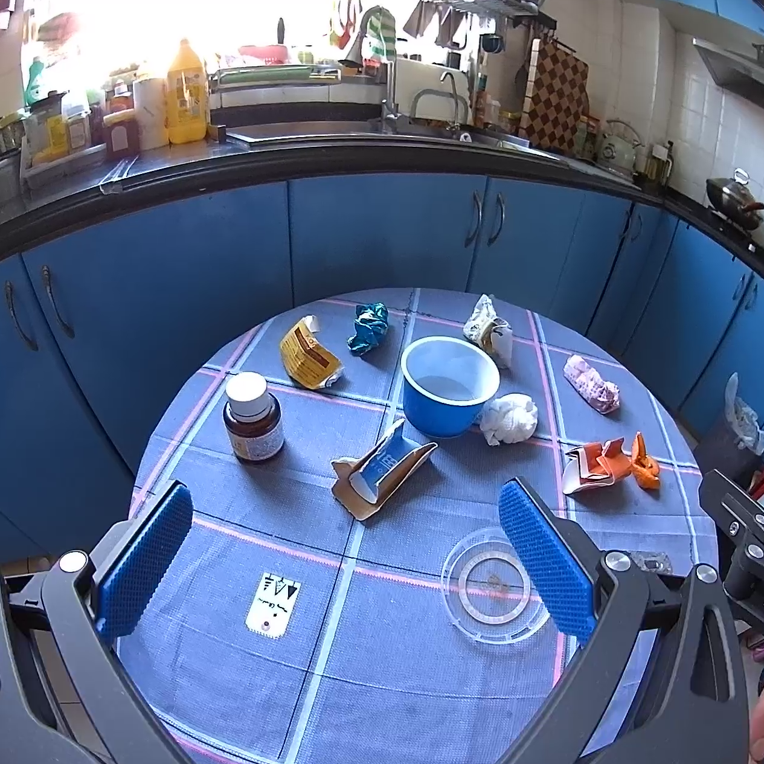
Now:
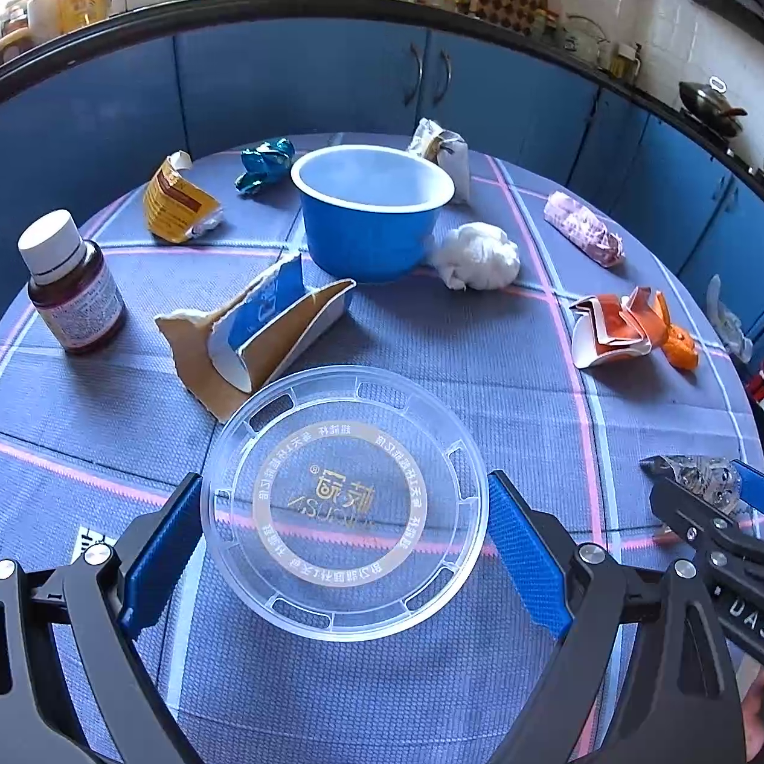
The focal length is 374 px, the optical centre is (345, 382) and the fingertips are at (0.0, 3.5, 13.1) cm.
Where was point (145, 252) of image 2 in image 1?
[287, 391]
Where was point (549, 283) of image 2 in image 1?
[556, 433]
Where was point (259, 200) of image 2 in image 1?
[365, 359]
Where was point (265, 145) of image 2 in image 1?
[369, 312]
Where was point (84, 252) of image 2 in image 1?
[271, 407]
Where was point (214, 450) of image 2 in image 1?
[354, 534]
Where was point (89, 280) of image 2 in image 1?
[273, 425]
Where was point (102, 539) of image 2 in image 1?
[280, 580]
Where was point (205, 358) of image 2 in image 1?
[350, 483]
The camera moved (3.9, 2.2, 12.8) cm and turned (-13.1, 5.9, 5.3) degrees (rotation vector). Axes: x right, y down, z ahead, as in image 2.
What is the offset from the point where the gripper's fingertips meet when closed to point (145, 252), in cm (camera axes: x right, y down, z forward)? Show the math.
Same point in image 1: (287, 391)
Lens distortion: too large to triangulate
Estimated depth ≈ 21.0 cm
Right of the camera ≈ -13.2 cm
Down from the camera ≈ -8.6 cm
Offset = (right, down, depth) − fingertips = (-13.2, -8.6, 21.0) − (0.0, 3.5, 13.1) = (-13.2, -12.1, 7.9) cm
Between the fingers? no
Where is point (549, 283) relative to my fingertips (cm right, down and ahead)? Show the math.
Same point in image 1: (556, 433)
Lens distortion: too large to triangulate
Estimated depth ≈ 21.3 cm
Right of the camera ≈ 13.4 cm
Down from the camera ≈ -6.5 cm
Offset = (right, down, depth) − fingertips = (13.4, -6.5, 21.3) − (0.0, 3.5, 13.1) = (13.4, -10.0, 8.2) cm
Between the fingers? no
